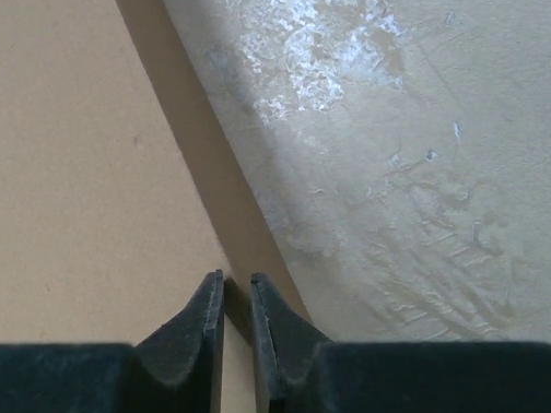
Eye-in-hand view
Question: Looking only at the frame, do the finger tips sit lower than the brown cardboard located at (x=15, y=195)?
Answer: Yes.

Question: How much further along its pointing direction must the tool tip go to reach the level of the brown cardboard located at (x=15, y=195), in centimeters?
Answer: 4.4 cm.

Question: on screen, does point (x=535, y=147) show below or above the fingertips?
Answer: Above.

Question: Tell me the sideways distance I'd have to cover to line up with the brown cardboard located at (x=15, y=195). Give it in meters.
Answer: Left 0.089 m.

